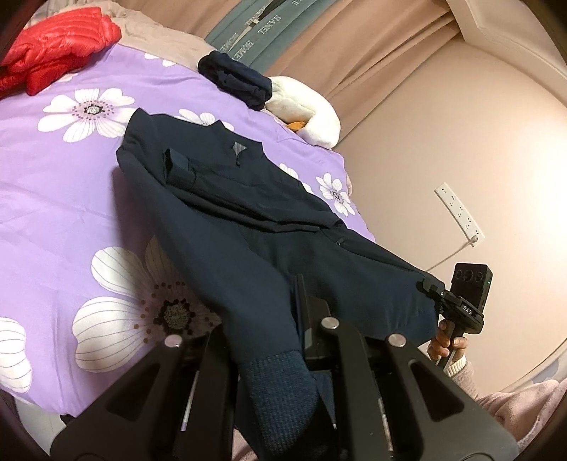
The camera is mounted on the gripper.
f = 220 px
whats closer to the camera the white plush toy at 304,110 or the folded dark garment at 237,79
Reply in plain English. In the comparison between the white plush toy at 304,110 and the folded dark garment at 237,79, the closer to the camera is the folded dark garment.
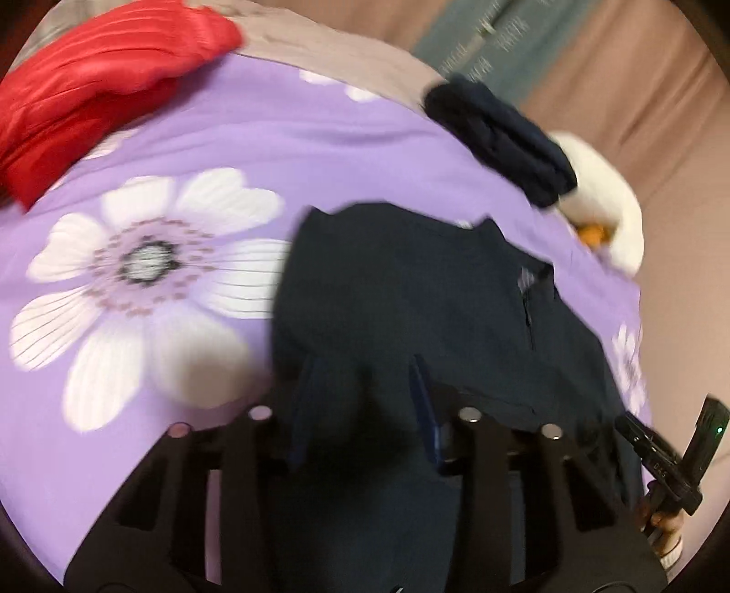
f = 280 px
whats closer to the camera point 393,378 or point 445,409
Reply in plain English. In the comparison between point 393,378 and point 445,409, the closer to the camera is point 445,409.
